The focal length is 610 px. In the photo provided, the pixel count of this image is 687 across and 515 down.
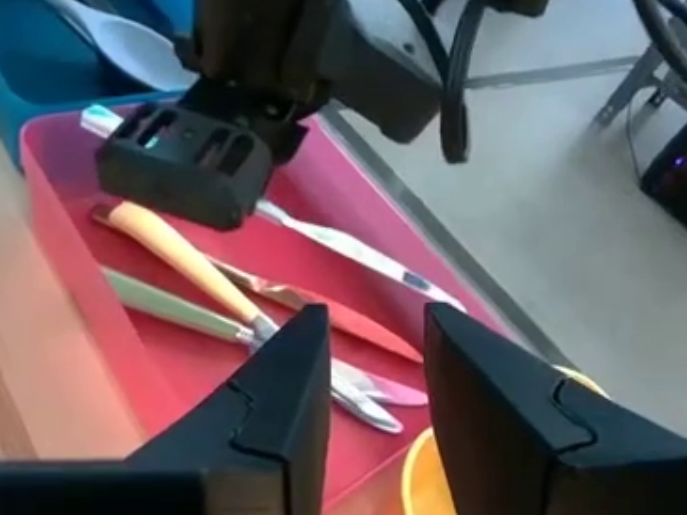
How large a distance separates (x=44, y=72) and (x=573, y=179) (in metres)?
2.298

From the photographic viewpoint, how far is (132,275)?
1.195 ft

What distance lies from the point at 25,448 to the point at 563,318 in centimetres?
180.3

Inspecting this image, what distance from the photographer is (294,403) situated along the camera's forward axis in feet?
0.228

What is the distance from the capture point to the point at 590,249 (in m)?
2.172

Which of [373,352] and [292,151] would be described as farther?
[373,352]

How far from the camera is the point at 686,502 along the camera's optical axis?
0.044 metres

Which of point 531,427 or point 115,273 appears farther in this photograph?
point 115,273

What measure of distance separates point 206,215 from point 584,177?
99.18 inches

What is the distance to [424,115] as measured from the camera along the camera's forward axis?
9.61 inches

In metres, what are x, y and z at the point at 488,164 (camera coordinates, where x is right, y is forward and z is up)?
(0.542, 2.293, 0.351)

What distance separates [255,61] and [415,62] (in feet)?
0.201

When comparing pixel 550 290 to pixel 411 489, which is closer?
pixel 411 489

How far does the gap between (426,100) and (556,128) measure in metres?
2.657

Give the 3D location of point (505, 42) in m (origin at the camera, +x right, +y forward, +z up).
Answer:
(0.827, 3.091, 1.103)

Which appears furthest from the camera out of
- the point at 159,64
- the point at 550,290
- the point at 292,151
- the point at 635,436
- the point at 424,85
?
the point at 550,290

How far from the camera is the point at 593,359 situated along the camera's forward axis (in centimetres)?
181.7

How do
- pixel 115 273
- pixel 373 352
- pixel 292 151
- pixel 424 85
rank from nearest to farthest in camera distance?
pixel 424 85
pixel 292 151
pixel 115 273
pixel 373 352

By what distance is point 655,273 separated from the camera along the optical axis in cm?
222.3

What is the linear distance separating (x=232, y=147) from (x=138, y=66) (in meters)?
0.273

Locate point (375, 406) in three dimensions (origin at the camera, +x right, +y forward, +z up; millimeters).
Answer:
(18, 362, -87)

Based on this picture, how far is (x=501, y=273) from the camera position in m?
1.919

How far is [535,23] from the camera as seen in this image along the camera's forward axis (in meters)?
3.410
